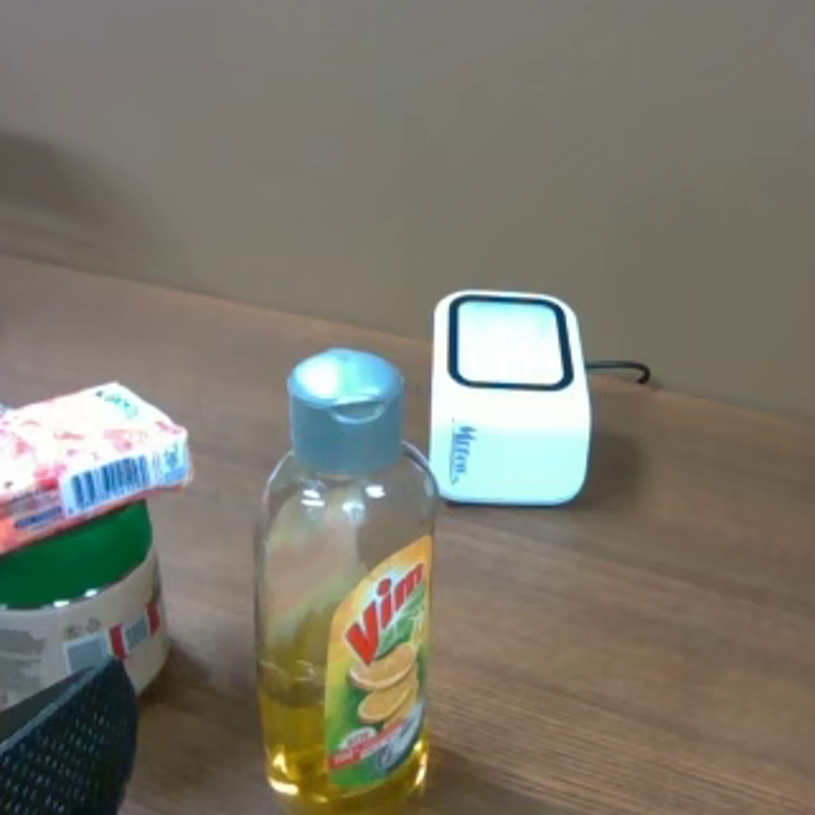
If the bottle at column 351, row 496 were picked up and set down at the white barcode scanner, it would have traveled across the image to the right.
toward the white barcode scanner, the camera-relative depth direction for the bottle: farther
